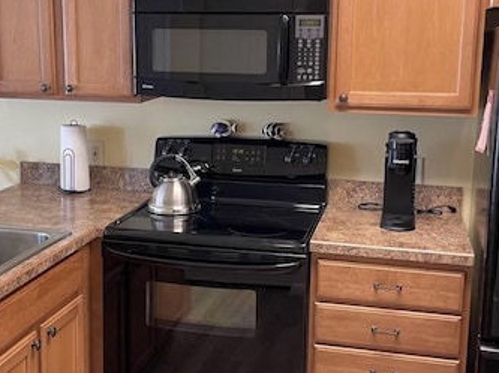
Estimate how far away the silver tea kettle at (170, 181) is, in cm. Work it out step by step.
Edges: (173, 153), (173, 216)
True size ~ 22.7 cm
Size in pixels = 216 - 153 = 63 px
Focal length ~ 730 px
Depth = focal length * true size / size in pixels = 730 * 22.7 / 63 = 263.0 cm
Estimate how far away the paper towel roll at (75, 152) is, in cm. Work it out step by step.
Edges: (75, 120), (75, 193)
True size ~ 29.1 cm
Size in pixels = 193 - 120 = 73 px
Depth = focal length * true size / size in pixels = 730 * 29.1 / 73 = 291.0 cm
